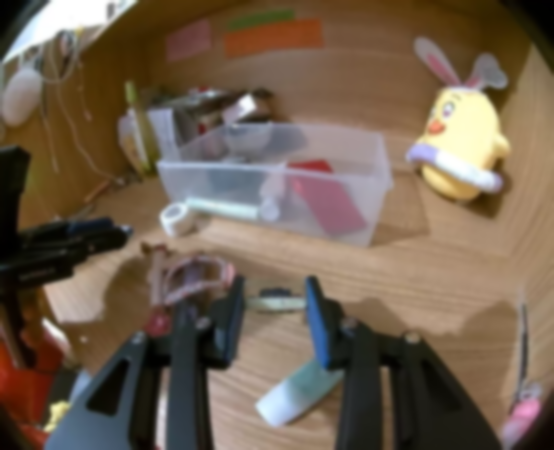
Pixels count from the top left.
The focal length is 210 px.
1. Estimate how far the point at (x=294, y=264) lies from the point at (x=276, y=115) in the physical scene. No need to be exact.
Close to 343 millimetres.
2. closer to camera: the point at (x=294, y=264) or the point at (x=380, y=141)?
the point at (x=294, y=264)
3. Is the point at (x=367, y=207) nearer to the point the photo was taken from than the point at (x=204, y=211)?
yes
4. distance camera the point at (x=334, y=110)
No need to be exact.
I'd estimate 354 millimetres.
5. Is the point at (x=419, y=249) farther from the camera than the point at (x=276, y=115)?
no
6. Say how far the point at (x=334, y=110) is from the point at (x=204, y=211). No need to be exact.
Just about 305 millimetres.
